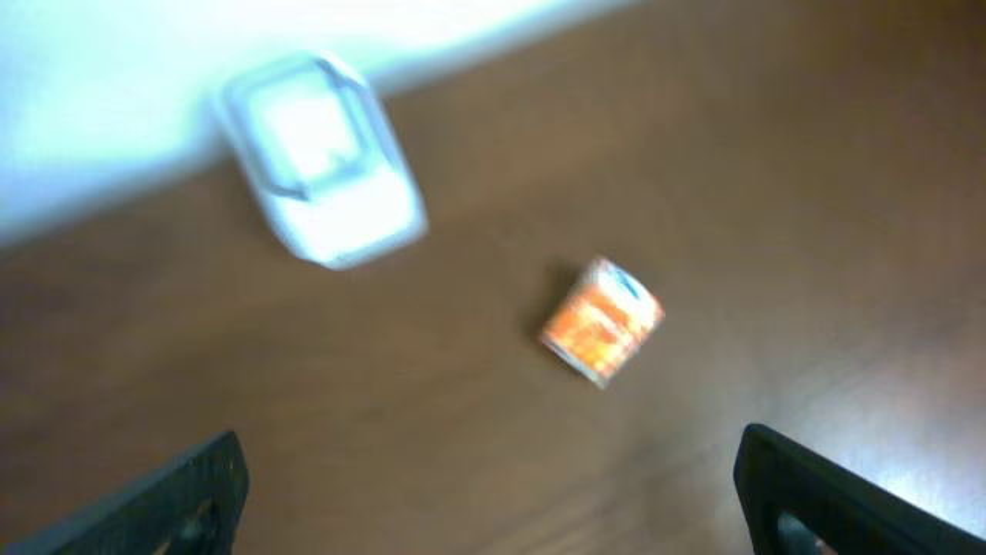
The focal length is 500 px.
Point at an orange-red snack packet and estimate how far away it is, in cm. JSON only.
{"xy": [607, 316], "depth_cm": 34.4}
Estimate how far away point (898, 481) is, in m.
0.355
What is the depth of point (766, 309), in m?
0.383
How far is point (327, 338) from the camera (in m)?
0.362
